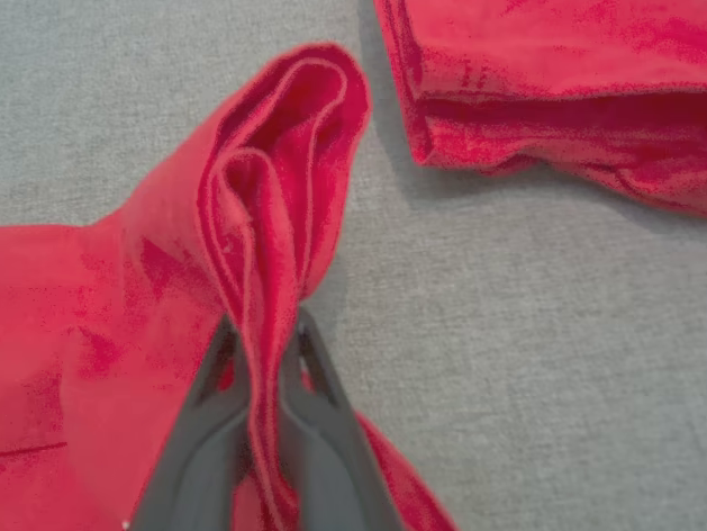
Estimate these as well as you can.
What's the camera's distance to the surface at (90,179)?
~20.2 centimeters
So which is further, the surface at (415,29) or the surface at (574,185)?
the surface at (574,185)
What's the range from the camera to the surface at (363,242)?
~19.0 centimeters
